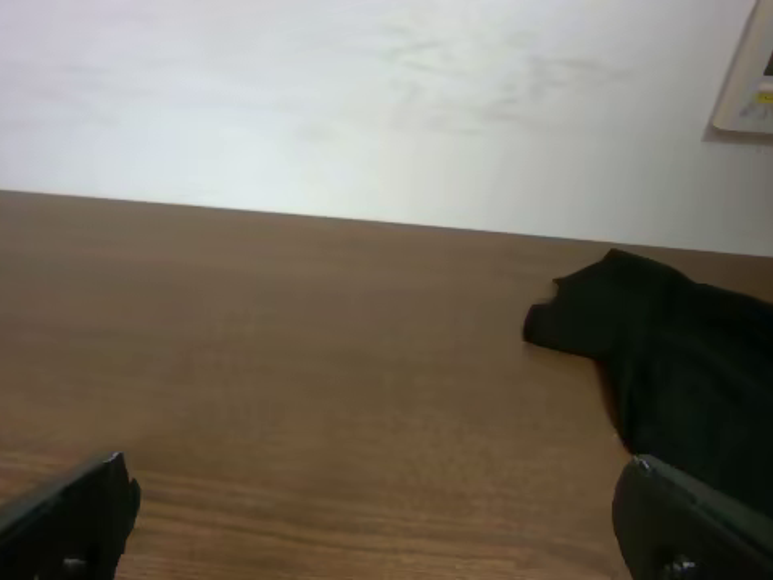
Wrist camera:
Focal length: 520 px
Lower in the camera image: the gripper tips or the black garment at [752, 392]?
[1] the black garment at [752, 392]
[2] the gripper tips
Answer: 2
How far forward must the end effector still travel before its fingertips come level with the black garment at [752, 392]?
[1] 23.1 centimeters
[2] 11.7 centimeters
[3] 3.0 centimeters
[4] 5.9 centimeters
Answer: 1
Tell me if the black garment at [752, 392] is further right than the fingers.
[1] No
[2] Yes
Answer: 2
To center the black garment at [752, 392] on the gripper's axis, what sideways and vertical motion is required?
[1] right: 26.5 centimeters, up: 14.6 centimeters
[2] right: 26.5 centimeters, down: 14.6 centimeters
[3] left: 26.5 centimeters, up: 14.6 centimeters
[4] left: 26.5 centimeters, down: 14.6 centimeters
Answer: 2
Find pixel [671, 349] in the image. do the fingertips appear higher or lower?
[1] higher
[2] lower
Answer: 2
